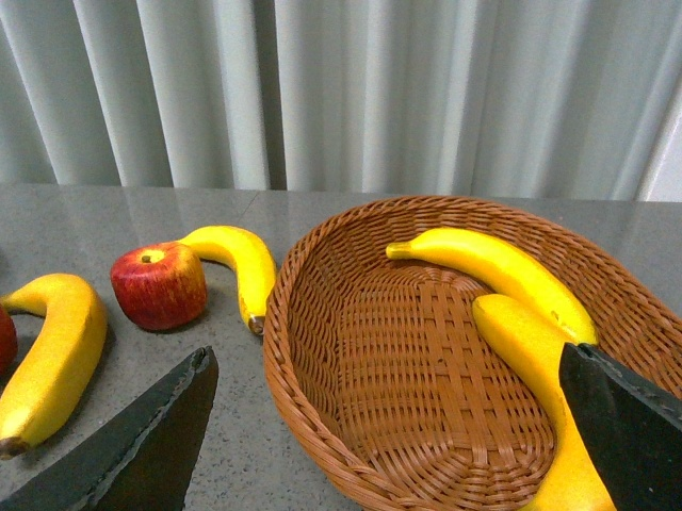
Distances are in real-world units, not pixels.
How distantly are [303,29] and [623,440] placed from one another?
578mm

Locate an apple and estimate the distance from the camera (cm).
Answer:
(161, 285), 32.8 cm

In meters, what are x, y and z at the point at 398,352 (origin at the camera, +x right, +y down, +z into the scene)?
(0.041, 0.069, 0.315)

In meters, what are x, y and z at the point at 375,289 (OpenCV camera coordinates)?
(0.030, 0.026, 0.386)

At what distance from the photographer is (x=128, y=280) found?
326mm

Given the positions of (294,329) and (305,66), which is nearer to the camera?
(294,329)

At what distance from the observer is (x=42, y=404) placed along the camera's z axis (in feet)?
0.82

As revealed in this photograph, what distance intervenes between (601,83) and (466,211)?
326 millimetres

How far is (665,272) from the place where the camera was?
43.9 cm

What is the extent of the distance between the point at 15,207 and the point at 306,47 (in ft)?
1.49

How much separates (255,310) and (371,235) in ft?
0.46

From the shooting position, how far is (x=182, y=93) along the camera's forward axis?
0.59 metres

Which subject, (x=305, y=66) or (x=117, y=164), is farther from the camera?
(x=117, y=164)

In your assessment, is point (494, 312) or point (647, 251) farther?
point (647, 251)

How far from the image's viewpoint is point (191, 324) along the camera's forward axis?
1.179ft

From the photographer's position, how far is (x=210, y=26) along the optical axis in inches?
22.34

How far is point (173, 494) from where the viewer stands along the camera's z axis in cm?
7.1

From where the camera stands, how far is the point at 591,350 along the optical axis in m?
0.09
